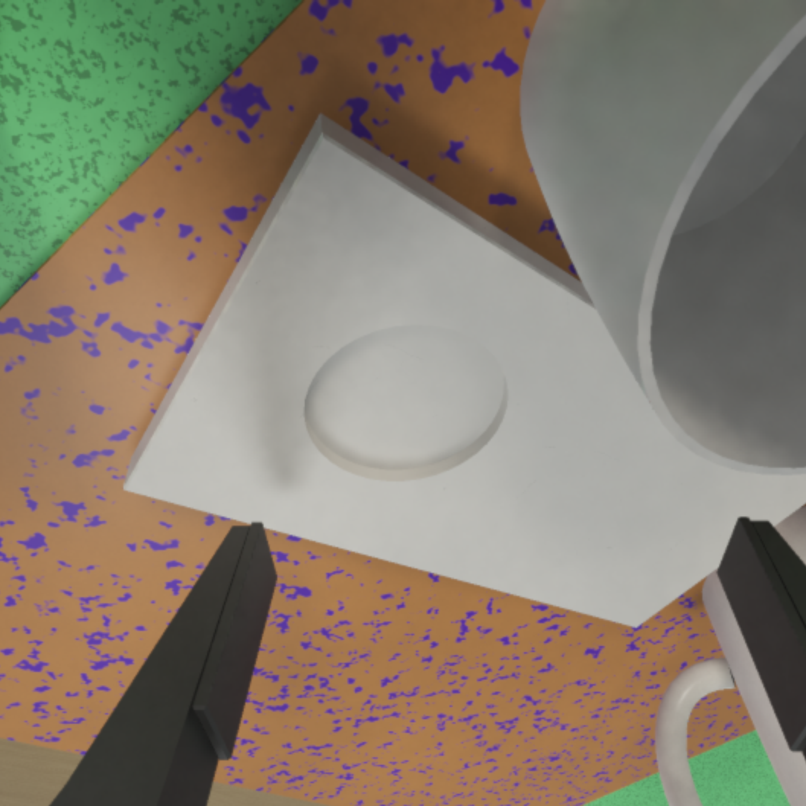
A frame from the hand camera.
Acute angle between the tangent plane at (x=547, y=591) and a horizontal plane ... 0°
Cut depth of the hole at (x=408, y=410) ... 0.004 m
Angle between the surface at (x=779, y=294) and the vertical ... 5°
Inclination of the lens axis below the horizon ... 49°
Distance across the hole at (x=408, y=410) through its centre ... 0.043 m
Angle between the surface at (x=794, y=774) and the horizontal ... 87°
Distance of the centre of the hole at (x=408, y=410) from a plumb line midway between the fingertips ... 0.025 m
